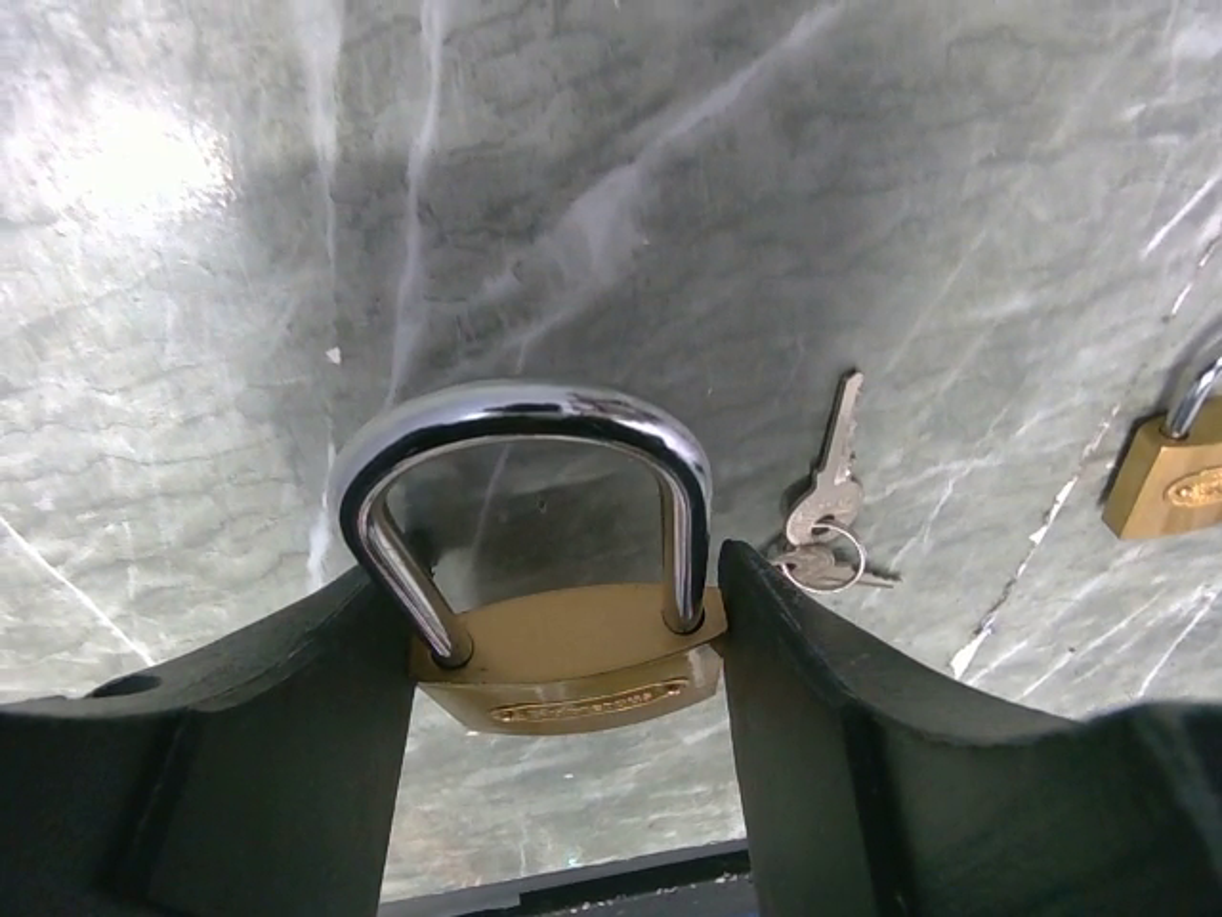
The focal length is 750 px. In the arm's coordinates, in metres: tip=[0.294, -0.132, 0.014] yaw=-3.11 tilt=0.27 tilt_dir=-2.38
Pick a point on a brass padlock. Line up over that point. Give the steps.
Brass padlock: pixel (573, 663)
Going straight down, the gripper lands at: (578, 552)
Offset right in the picture ≈ -0.005 m
Offset up in the picture ≈ 0.001 m
Picture right, in the arm's axes = (cos(yaw), sin(yaw)) = (cos(-3.11), sin(-3.11)) = (-1.000, -0.032)
Picture up, in the arm's axes = (-sin(yaw), cos(yaw)) = (0.032, -1.000)
Move = offset right × picture right + offset up × picture up = -0.005 × (-1.000, -0.032) + 0.001 × (0.032, -1.000) = (0.005, -0.001) m
Target = tip + move = (0.294, -0.132) + (0.005, -0.001) = (0.299, -0.133) m
Length of the move = √(0.005² + (-0.001)²) = 0.005 m
Already lined up (within 0.02 m)? 0.005 < 0.02, so yes
